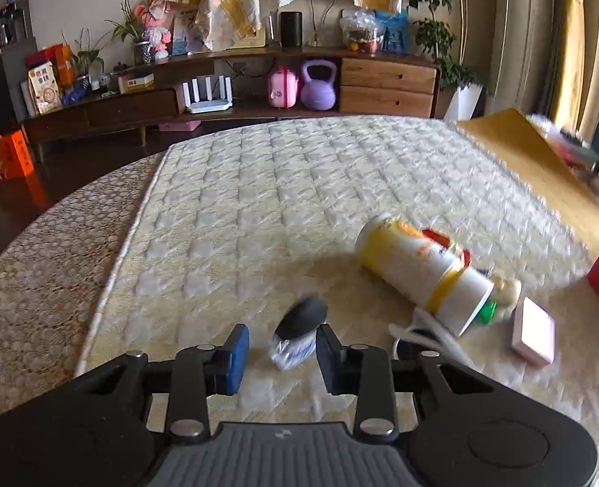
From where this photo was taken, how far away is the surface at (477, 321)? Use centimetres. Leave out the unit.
22.1
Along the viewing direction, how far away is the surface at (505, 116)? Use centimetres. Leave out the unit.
54.9
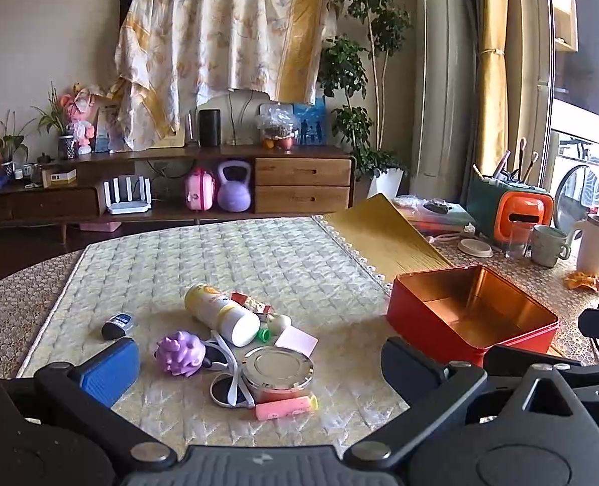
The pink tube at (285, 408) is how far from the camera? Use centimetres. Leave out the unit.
33.6
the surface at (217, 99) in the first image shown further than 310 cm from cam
No.
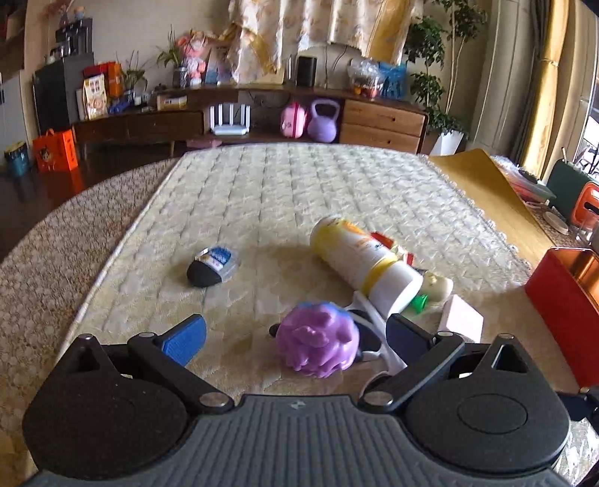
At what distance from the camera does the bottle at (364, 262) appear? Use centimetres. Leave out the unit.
22.4
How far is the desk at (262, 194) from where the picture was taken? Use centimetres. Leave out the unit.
37.8
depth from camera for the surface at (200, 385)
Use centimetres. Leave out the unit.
6.5
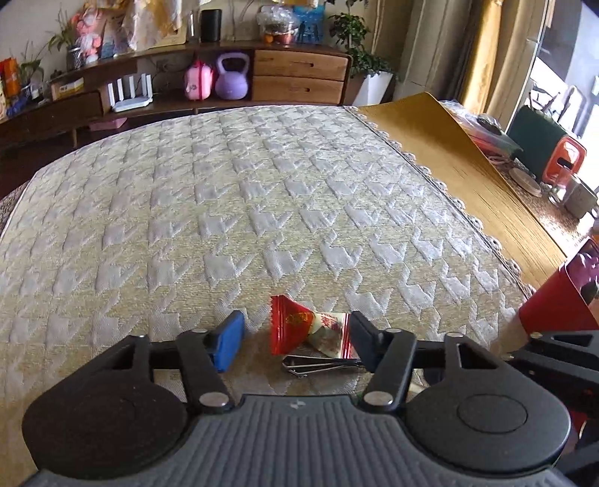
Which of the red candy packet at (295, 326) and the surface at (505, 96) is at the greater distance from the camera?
surface at (505, 96)
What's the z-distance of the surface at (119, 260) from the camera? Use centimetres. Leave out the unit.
18.5
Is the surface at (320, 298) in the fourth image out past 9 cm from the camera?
Yes.
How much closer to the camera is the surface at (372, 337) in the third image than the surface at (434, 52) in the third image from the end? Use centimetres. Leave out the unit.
154.8
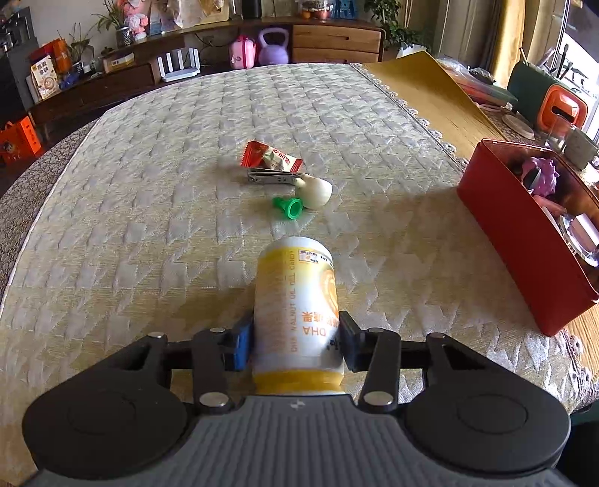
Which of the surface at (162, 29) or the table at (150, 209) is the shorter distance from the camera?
table at (150, 209)
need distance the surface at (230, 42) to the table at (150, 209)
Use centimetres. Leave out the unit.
178.9
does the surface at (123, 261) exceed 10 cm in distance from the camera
Yes.
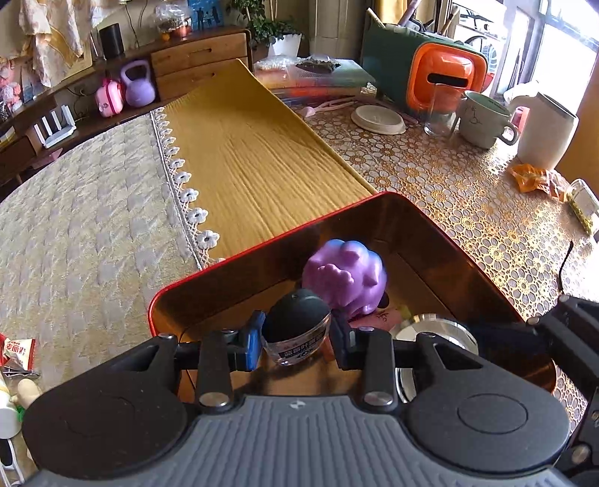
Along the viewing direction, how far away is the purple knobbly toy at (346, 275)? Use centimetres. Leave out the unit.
15.2
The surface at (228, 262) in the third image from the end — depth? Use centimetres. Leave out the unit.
19.8
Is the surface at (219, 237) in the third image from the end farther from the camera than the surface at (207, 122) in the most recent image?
No.
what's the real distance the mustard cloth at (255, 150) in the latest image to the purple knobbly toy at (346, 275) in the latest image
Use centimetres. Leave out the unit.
23.5
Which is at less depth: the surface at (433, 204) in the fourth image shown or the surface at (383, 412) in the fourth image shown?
surface at (383, 412) in the fourth image shown
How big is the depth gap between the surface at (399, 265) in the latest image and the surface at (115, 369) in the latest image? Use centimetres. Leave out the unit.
14.9
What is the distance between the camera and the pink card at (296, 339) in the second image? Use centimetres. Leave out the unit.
43.9
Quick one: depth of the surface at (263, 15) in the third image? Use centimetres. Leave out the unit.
127.6
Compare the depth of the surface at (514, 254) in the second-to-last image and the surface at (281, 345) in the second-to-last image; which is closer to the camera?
surface at (281, 345) in the second-to-last image
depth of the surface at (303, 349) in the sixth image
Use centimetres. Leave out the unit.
13.5
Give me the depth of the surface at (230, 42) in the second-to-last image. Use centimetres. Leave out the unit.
141.7
